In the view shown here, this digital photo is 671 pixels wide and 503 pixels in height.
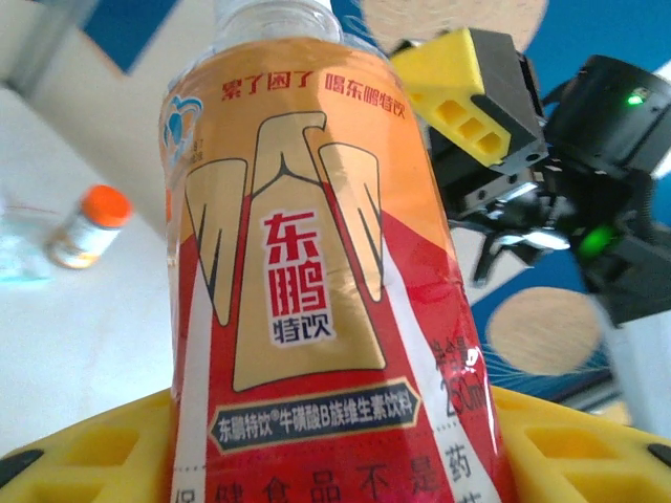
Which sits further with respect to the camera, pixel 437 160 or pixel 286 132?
pixel 437 160

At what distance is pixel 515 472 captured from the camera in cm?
6.4

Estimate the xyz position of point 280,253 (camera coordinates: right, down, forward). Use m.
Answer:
(-0.008, 0.000, 0.059)

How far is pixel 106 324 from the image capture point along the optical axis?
0.505 m

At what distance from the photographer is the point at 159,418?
0.243ft

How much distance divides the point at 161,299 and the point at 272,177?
1.940ft

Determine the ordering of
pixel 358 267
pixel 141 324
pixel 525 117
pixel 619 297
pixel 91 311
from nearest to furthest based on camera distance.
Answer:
pixel 358 267
pixel 525 117
pixel 619 297
pixel 91 311
pixel 141 324

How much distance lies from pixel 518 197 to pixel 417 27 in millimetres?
420

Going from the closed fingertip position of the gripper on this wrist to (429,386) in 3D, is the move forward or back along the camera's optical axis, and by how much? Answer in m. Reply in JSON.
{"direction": "back", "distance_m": 0.038}

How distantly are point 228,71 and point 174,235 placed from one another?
2.9cm

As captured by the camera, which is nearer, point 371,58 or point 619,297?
point 371,58

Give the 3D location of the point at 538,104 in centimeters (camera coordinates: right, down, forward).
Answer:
(9.6, -7.0, 19.4)

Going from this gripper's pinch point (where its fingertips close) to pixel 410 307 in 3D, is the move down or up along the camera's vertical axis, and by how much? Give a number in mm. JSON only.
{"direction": "up", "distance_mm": 27}

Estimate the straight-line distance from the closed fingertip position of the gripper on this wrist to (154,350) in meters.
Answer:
0.510

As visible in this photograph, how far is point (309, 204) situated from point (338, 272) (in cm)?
1.1

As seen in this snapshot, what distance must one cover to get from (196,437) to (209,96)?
5.3cm

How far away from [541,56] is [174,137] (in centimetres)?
61.0

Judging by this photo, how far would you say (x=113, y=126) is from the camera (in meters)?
0.687

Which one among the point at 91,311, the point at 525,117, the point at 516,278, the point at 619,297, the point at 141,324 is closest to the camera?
the point at 525,117

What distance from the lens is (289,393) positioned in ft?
0.174

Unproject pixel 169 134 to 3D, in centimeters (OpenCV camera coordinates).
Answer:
(-3.0, -2.1, 7.5)

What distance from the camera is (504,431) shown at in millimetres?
68

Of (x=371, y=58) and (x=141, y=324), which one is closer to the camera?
(x=371, y=58)

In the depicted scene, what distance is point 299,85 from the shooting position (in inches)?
2.66

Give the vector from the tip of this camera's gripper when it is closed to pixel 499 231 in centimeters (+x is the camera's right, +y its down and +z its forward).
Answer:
(10.1, -4.7, 16.3)

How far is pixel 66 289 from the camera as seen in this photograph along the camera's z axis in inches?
19.48

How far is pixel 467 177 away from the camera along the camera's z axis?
232 millimetres
